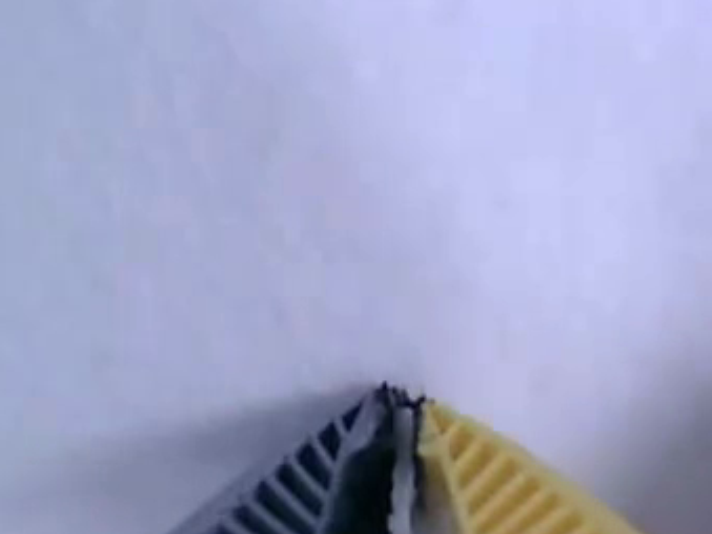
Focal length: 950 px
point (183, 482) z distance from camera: 14.3 centimeters
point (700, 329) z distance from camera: 14.1 centimeters
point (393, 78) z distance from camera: 13.6 centimeters
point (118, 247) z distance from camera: 13.9 centimeters
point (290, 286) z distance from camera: 14.0 centimeters
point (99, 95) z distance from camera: 13.7 centimeters
